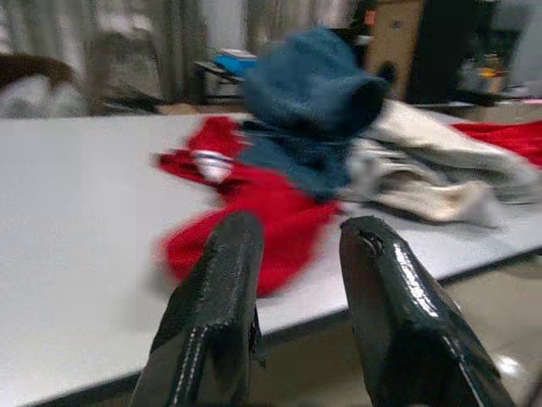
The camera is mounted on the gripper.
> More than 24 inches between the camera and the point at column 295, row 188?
no
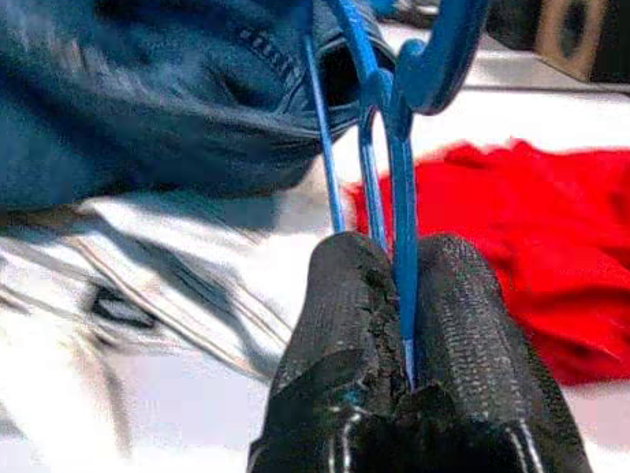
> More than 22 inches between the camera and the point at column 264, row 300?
no
